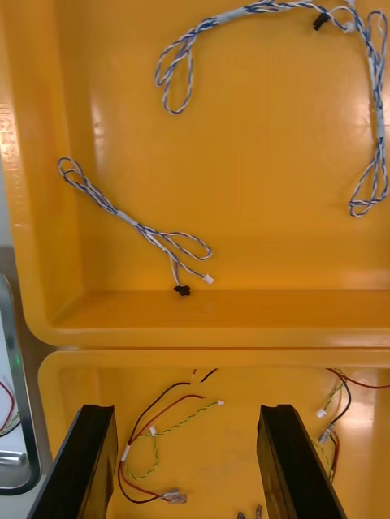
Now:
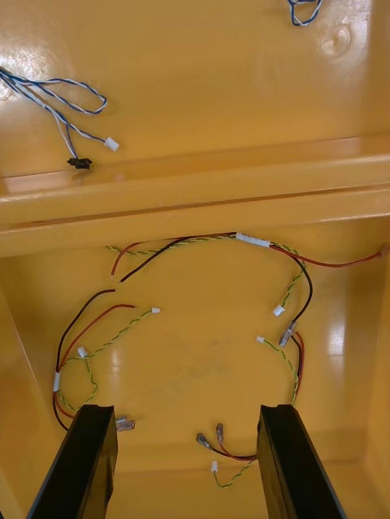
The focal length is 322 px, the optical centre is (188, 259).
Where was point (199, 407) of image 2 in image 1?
[243, 488]
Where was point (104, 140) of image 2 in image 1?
[203, 276]
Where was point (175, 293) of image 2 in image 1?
[238, 390]
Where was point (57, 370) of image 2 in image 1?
[129, 443]
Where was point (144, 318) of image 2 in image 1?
[210, 408]
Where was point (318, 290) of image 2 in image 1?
[354, 399]
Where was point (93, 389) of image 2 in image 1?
[155, 462]
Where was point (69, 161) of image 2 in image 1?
[174, 288]
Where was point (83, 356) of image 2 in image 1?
[153, 434]
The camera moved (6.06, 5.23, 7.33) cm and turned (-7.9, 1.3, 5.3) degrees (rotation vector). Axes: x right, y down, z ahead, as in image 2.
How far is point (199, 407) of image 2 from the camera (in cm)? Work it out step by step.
Same point in image 1: (243, 488)
Lens distortion: too large to triangulate
Depth by eye ~ 29.5 cm
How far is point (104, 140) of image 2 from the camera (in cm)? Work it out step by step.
Same point in image 1: (203, 276)
Lens distortion: small
Corrected for the turn = (203, 276) rotated by (7.9, -1.3, -5.3) degrees = (195, 230)
Disparity in x = 195 - 104 = 91 px
Pixels from centre = 195 - 188 = 7 px
Depth = (focal length * move right - pixels from centre * move ahead) / disparity = (322 * 6.06 - 7 * 7.33) / 91 = (1951.32 - 51.31) / 91 = 1900.01 / 91 = 20.9 cm
